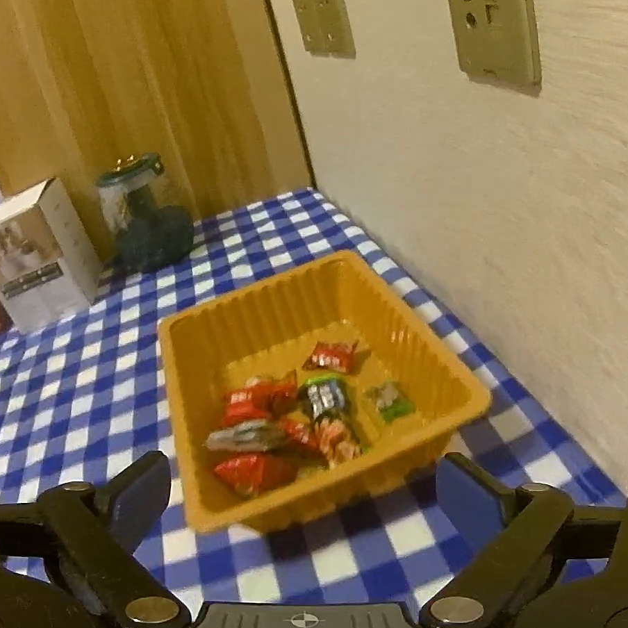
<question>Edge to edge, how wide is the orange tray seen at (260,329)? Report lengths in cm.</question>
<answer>21.7</answer>
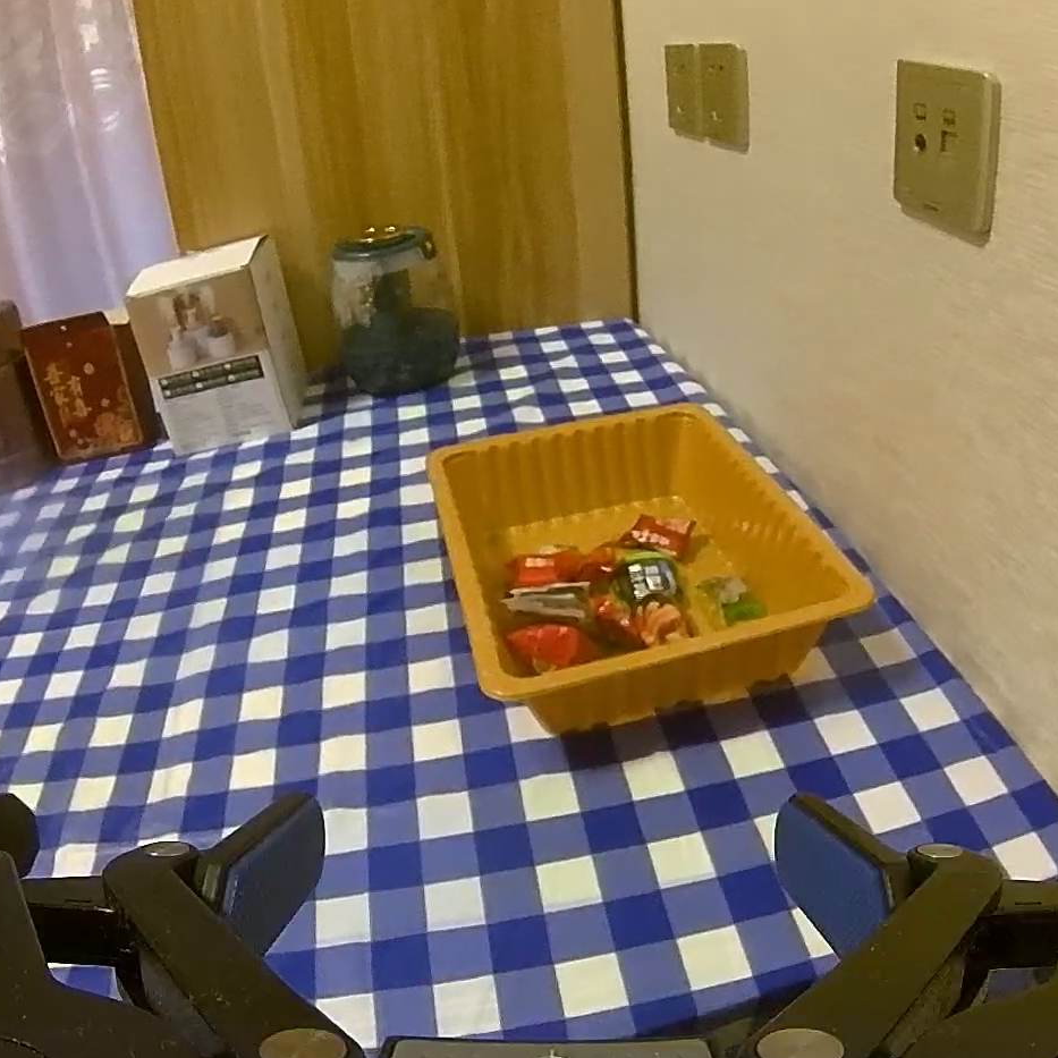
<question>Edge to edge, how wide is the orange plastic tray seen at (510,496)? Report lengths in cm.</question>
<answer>21.7</answer>
